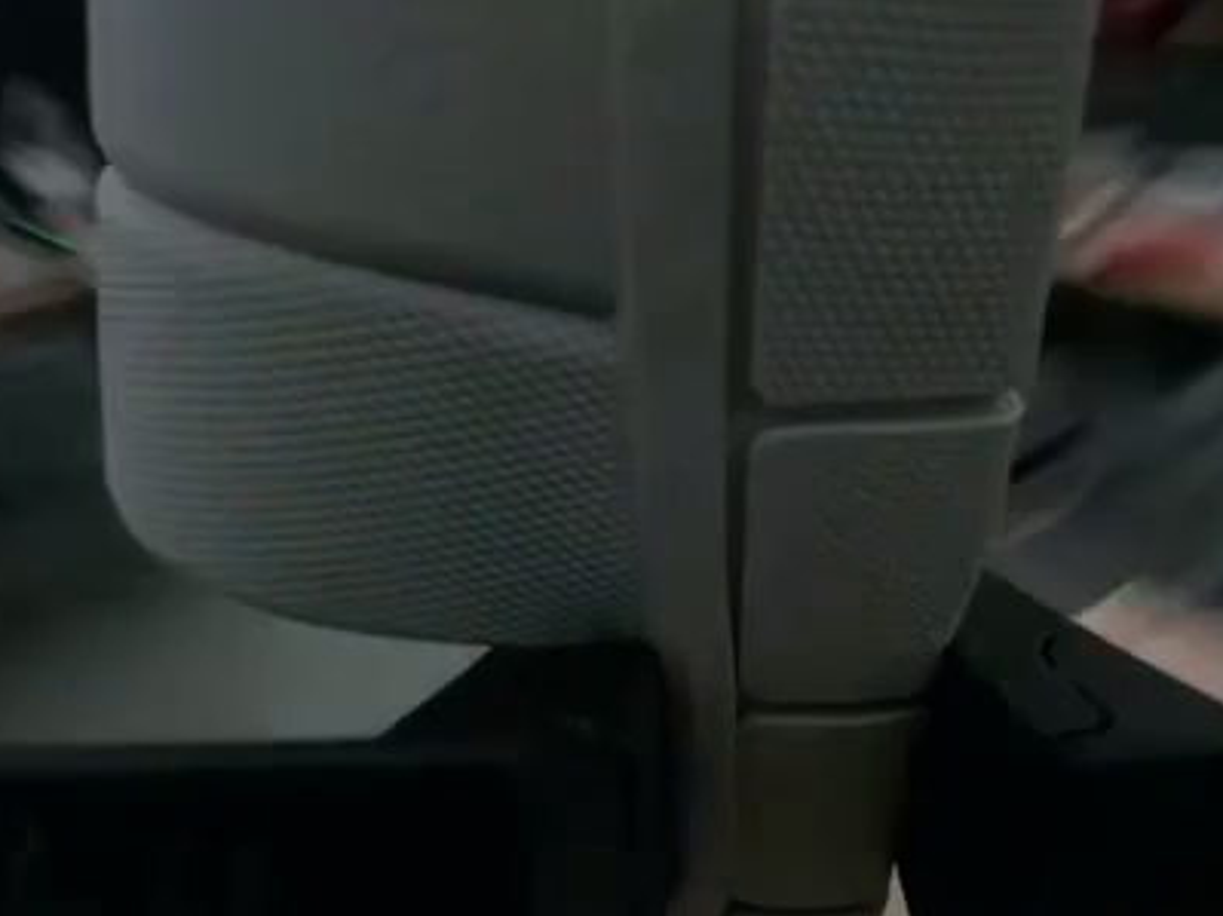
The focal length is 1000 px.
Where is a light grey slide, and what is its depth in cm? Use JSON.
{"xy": [586, 102], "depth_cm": 6.4}
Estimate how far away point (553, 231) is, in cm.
6.6
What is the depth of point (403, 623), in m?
0.07
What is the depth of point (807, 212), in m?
0.06
